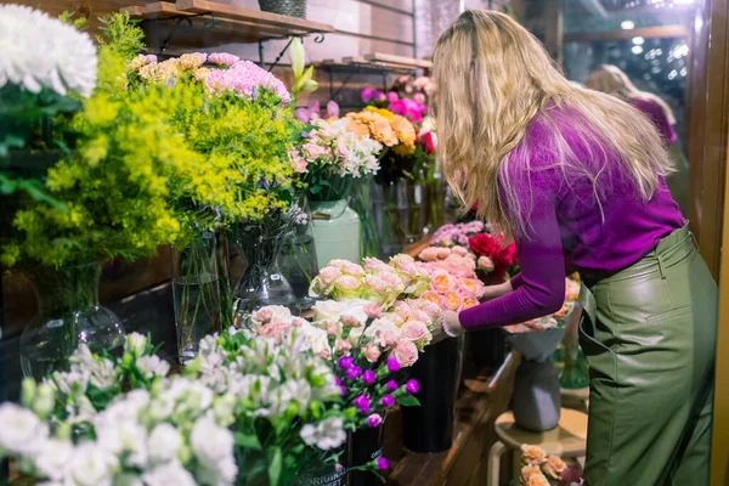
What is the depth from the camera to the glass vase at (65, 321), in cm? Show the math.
Edge pixels: (38, 264), (38, 380)
True size across the line of sight ≈ 15.7 cm
Size in the image = 380 - 264 = 116 px
Focal length ≈ 720 px
Depth = focal length × true size / size in the image = 720 × 15.7 / 116 = 97.4 cm
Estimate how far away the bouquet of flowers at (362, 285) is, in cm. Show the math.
Edge pixels: (308, 288), (430, 278)
True size across the line of sight ≈ 23.6 cm
Size in the image = √((430 - 308)² + (288 - 278)²) = 122 px
Depth = focal length × true size / size in the image = 720 × 23.6 / 122 = 139.3 cm
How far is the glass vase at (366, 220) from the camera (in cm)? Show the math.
Edge pixels: (360, 178), (370, 256)
True size across the line of sight ≈ 21.7 cm
Size in the image = √((370 - 360)² + (256 - 178)²) = 79 px
Depth = focal length × true size / size in the image = 720 × 21.7 / 79 = 197.8 cm
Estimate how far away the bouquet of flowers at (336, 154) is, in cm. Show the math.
Edge pixels: (290, 152), (380, 152)
True size across the line of sight ≈ 19.9 cm
Size in the image = 380 - 290 = 90 px
Depth = focal length × true size / size in the image = 720 × 19.9 / 90 = 159.2 cm
